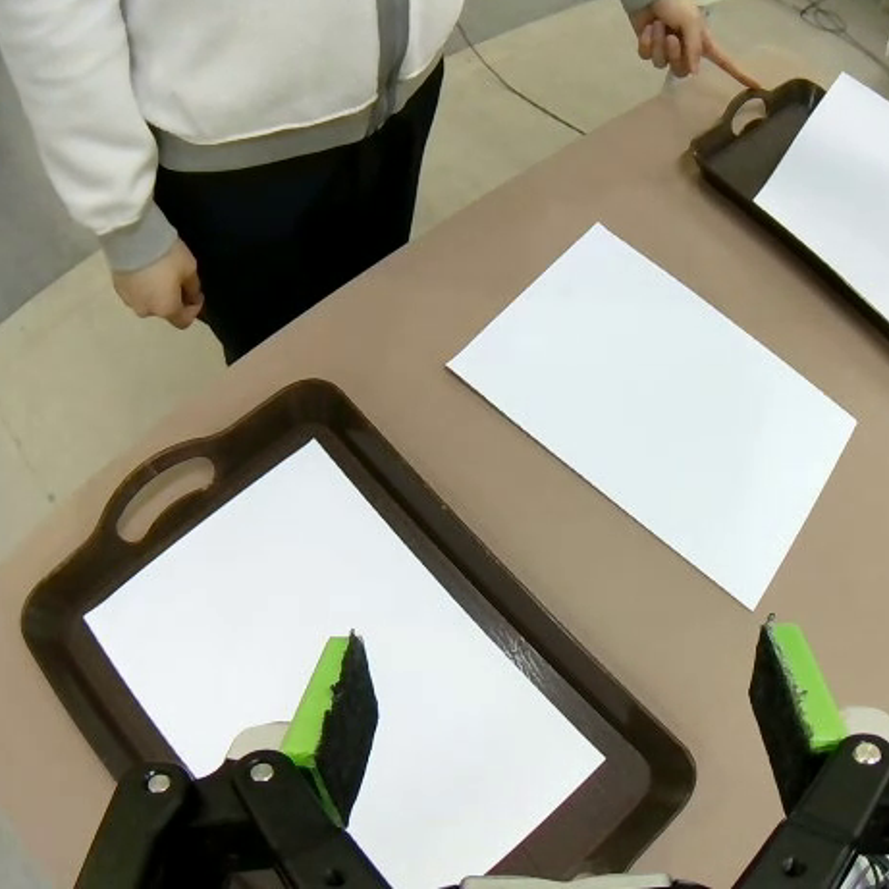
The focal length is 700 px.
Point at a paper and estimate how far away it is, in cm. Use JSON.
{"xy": [654, 398], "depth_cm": 55.4}
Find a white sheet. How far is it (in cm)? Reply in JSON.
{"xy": [218, 629], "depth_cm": 41.1}
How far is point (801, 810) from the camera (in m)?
0.086
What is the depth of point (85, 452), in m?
1.307
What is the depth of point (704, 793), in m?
0.434
